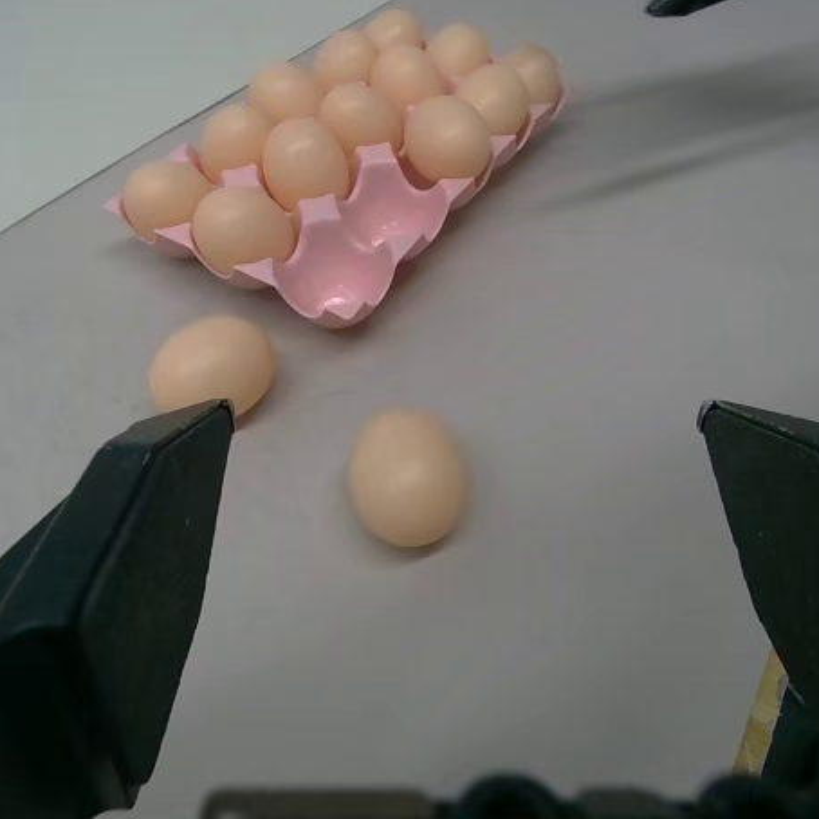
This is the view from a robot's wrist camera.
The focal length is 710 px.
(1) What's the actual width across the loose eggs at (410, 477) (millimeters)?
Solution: 38 millimeters
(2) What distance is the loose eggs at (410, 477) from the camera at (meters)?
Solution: 0.210 meters
